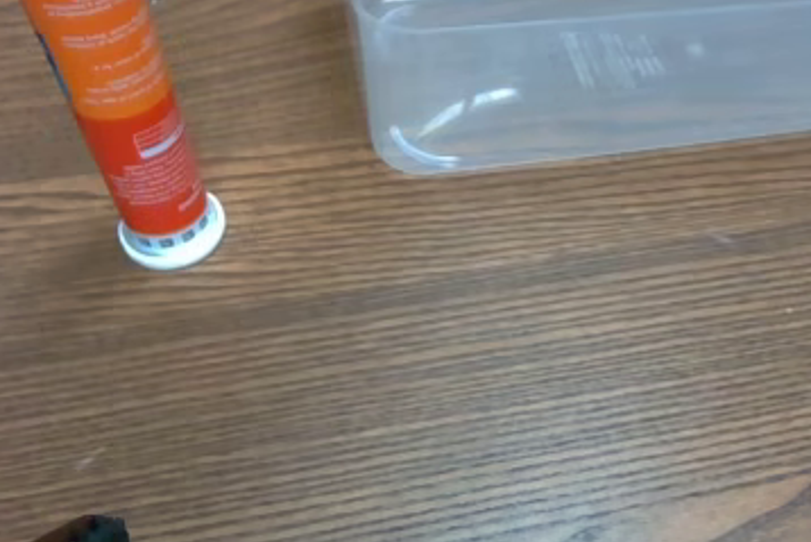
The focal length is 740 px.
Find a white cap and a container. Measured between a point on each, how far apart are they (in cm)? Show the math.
White cap: pixel (166, 252), depth ≈ 23.8 cm
Container: pixel (590, 21), depth ≈ 22.3 cm
Difference in the image plane ≈ 15.2 cm
Depth difference = 23.8 - 22.3 = 1.5 cm
Straight-line distance = √(difference in the image plane² + depth difference²) = √(15.2² + 1.5²) = 15.3 cm
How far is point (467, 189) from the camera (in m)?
0.270
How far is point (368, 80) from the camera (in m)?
0.230
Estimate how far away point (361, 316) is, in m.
0.236
